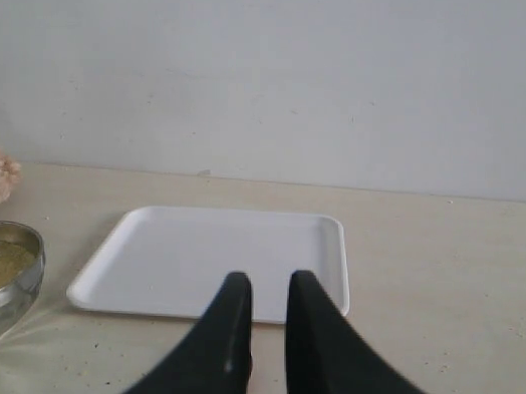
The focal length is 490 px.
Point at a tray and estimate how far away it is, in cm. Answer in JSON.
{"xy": [166, 260], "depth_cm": 52.4}
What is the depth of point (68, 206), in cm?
63.7
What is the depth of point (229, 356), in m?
0.079
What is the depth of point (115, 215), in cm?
61.6
